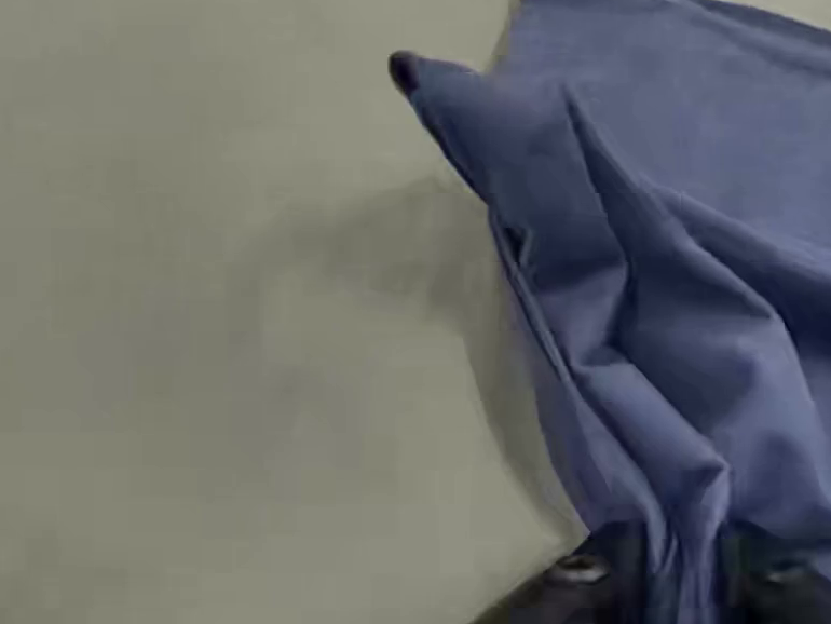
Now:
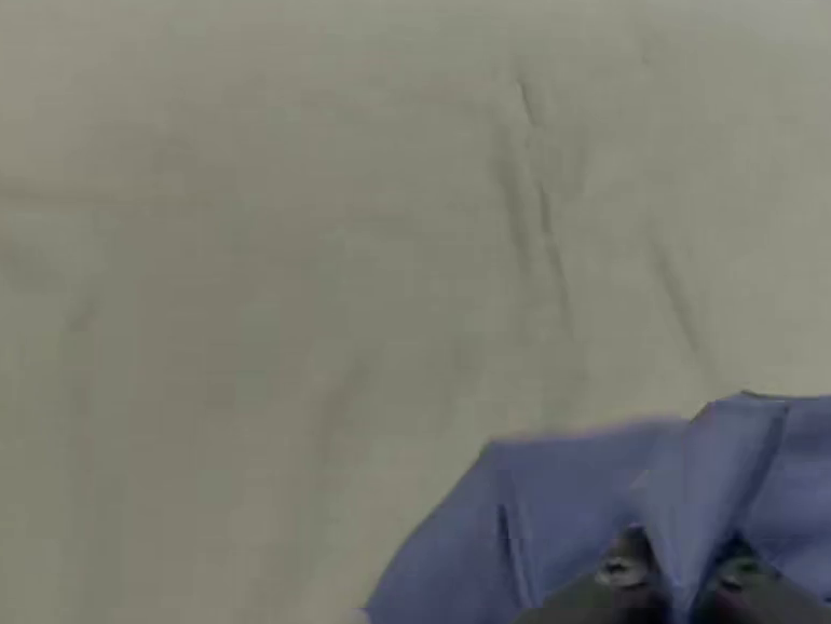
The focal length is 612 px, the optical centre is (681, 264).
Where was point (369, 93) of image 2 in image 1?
[385, 12]
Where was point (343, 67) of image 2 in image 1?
out of view
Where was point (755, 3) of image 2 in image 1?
out of view
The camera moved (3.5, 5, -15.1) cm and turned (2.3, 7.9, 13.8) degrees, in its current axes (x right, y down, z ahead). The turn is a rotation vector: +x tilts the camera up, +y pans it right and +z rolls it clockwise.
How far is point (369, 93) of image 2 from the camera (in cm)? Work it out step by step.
Match in image 1: (385, 12)
Lens distortion: too large to triangulate
Depth ≈ 33.5 cm
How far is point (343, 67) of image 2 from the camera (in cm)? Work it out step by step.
Match in image 1: out of view, so can't triangulate
Depth ≈ 35.2 cm
